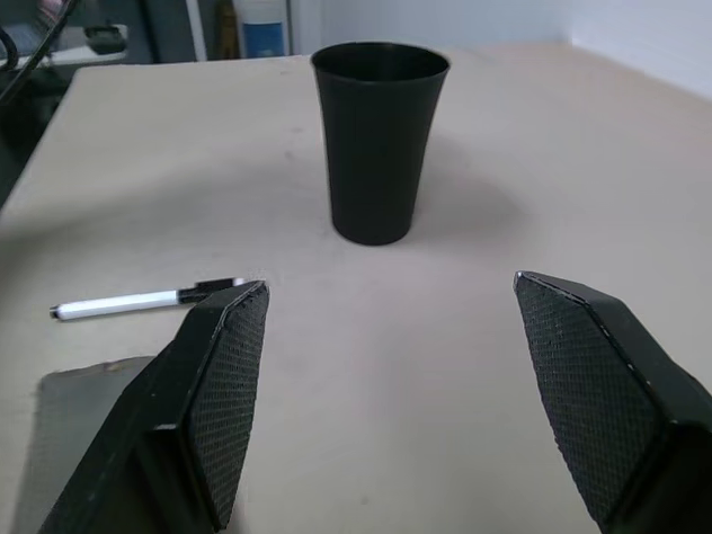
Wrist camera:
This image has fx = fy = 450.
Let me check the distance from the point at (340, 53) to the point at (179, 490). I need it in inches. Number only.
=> 10.5
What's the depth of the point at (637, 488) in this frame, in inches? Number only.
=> 2.5
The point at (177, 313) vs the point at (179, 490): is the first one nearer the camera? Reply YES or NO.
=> NO
